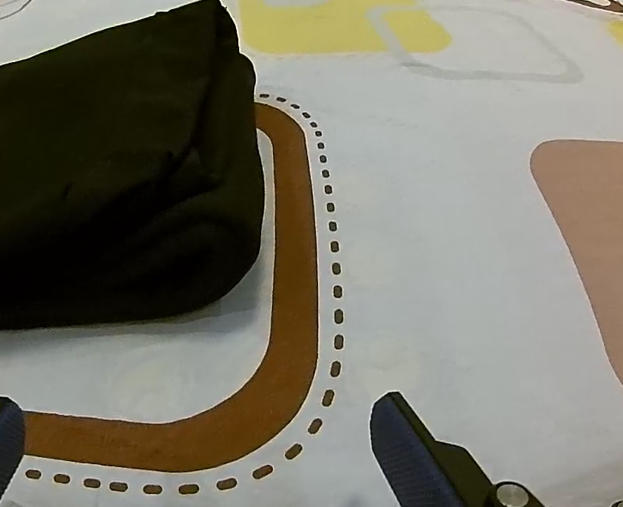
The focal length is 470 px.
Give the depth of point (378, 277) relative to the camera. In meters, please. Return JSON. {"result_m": 0.196}
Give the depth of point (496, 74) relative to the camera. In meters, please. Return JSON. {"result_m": 0.309}
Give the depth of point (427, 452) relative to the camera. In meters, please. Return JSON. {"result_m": 0.091}
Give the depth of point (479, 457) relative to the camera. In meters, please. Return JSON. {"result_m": 0.145}
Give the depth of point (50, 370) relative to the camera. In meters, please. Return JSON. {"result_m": 0.164}
